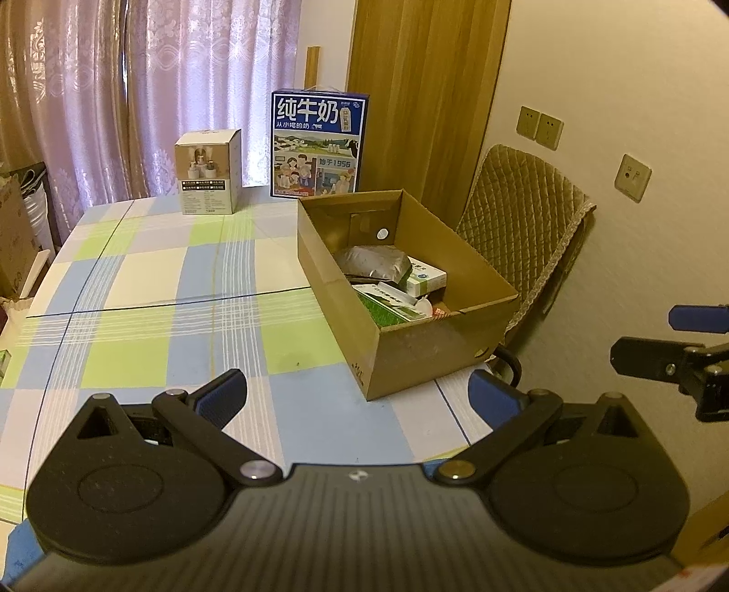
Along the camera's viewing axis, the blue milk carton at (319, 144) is 752 millimetres out.
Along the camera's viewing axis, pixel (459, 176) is 1084 millimetres out.
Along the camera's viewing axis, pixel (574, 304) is 798 millimetres out.
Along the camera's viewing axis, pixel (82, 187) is 1266 millimetres out.
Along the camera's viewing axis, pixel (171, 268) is 584 millimetres out.
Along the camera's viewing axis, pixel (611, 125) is 582 millimetres out.
